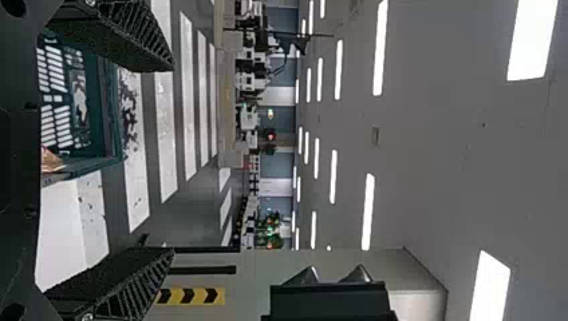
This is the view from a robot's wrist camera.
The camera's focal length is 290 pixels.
Q: Is the surface at x=107, y=158 less than 20 centimeters out from the lens? Yes or no?
A: No
Q: So how far away from us is the surface at x=415, y=151 in this picture? Answer in centimeters. Use a full sentence.
A: The surface at x=415, y=151 is at a depth of 307 centimeters.
Q: I wonder if the surface at x=357, y=165 is further away from the camera than the surface at x=441, y=16. Yes or no?
A: Yes
Q: how far away is the surface at x=269, y=250 from the camera in this shot
Answer in centimeters. Use a full sentence.
A: From the viewpoint of this photo, the surface at x=269, y=250 is 316 centimeters away.
Q: Let me know the depth of the surface at x=361, y=146. Answer in centimeters. Use a full sentence.
A: Looking through the camera, the surface at x=361, y=146 is about 485 centimeters away.
Q: More than 120 centimeters between the camera and the surface at x=423, y=260? Yes or no?
A: Yes
Q: If you measured straight from the surface at x=107, y=158 to the surface at x=361, y=146 with a ruler, what would you get? Answer in centimeters. Use a full sentence.
A: The surface at x=107, y=158 and the surface at x=361, y=146 are 467 centimeters apart.
Q: How much is the distance from the surface at x=357, y=165 to the surface at x=423, y=260? Answer in centimeters. Use a full sentence.
A: The real-world distance between the surface at x=357, y=165 and the surface at x=423, y=260 is approximately 236 centimeters.
